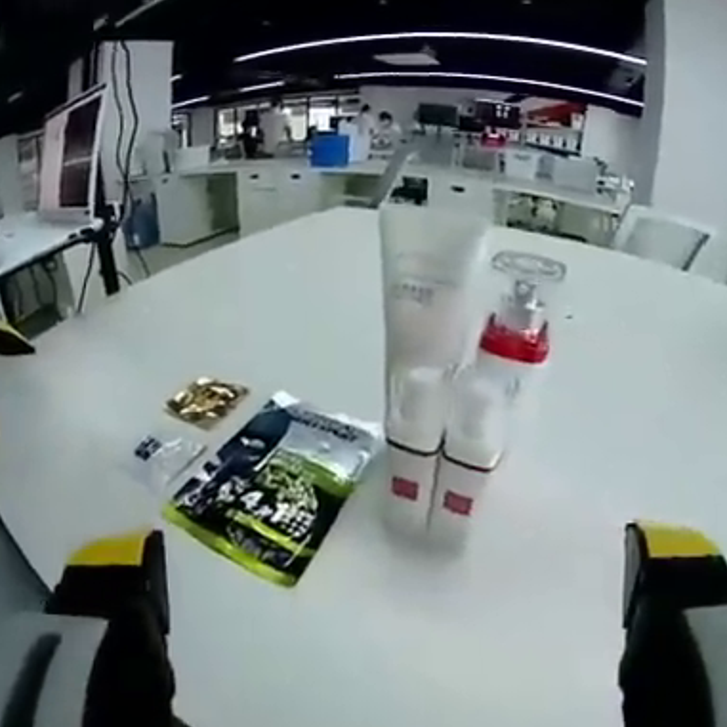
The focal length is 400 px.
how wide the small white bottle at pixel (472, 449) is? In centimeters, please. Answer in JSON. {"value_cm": 3}
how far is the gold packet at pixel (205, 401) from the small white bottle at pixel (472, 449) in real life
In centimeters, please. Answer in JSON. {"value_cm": 27}
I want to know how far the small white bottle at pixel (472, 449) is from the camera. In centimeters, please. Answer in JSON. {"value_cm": 18}
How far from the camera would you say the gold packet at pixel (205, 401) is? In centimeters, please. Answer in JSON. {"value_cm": 35}
